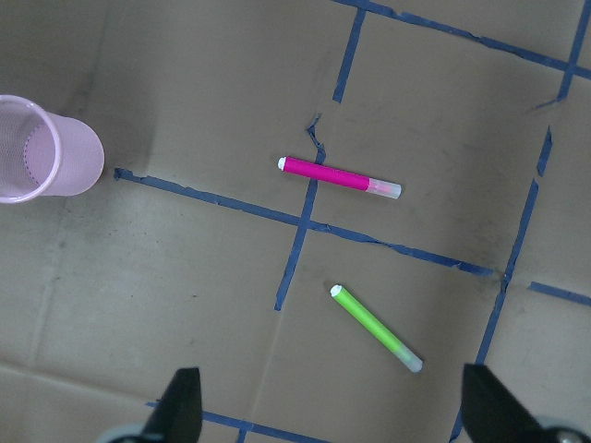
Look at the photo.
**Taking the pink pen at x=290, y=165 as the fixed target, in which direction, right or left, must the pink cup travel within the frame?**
right

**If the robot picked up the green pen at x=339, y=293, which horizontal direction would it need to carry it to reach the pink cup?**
left

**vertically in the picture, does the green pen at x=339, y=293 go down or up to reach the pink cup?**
up

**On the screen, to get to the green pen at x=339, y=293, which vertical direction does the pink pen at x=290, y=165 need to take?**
down

